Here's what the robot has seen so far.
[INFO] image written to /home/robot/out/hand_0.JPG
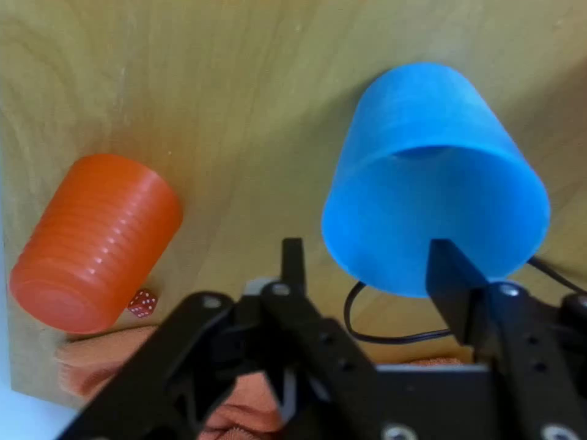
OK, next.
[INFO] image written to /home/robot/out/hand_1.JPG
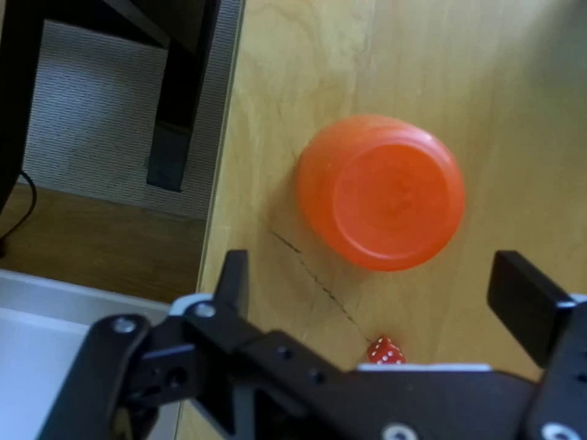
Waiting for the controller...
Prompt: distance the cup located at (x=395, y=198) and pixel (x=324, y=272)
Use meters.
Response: The straight-line distance between the cup located at (x=395, y=198) and pixel (x=324, y=272) is 0.104 m.

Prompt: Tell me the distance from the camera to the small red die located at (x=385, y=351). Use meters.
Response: Measured from the camera, the small red die located at (x=385, y=351) is 0.262 m away.

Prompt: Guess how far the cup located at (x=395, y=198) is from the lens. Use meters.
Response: From the look of it, the cup located at (x=395, y=198) is 0.167 m from the camera.

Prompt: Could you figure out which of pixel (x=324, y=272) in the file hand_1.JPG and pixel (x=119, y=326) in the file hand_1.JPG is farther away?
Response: Measured from the camera, the farther of pixel (x=324, y=272) in the file hand_1.JPG and pixel (x=119, y=326) in the file hand_1.JPG is pixel (x=324, y=272) in the file hand_1.JPG.

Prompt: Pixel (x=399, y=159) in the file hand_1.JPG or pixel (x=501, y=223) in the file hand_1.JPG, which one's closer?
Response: Between pixel (x=501, y=223) in the file hand_1.JPG and pixel (x=399, y=159) in the file hand_1.JPG, the one more in the foreground is pixel (x=399, y=159) in the file hand_1.JPG.

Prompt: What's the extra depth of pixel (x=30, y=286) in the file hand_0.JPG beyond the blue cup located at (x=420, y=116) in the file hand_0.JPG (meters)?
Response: Along the optical axis, pixel (x=30, y=286) in the file hand_0.JPG lies beyond the blue cup located at (x=420, y=116) in the file hand_0.JPG by 0.067 m.

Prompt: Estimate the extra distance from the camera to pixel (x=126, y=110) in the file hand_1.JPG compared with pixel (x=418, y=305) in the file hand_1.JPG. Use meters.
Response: The additional distance from the camera to pixel (x=126, y=110) in the file hand_1.JPG, beyond pixel (x=418, y=305) in the file hand_1.JPG, is 0.745 m.

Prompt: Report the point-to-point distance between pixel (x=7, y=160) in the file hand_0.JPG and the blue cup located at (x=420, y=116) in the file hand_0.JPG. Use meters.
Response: The blue cup located at (x=420, y=116) in the file hand_0.JPG lies at a distance from pixel (x=7, y=160) in the file hand_0.JPG of about 0.258 m.

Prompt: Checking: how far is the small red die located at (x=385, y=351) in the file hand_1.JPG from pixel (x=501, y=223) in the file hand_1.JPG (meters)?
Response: Going straight from the small red die located at (x=385, y=351) in the file hand_1.JPG to pixel (x=501, y=223) in the file hand_1.JPG covers 0.098 m.

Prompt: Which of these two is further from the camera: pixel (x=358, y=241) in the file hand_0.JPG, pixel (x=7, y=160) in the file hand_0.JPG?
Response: Of pixel (x=358, y=241) in the file hand_0.JPG and pixel (x=7, y=160) in the file hand_0.JPG, the more remote from the camera is pixel (x=7, y=160) in the file hand_0.JPG.

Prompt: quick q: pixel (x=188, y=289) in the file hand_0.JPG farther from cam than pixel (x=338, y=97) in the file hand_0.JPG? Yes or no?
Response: yes

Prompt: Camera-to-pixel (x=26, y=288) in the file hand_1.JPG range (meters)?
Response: The photo places pixel (x=26, y=288) in the file hand_1.JPG at a depth of 1.029 m.

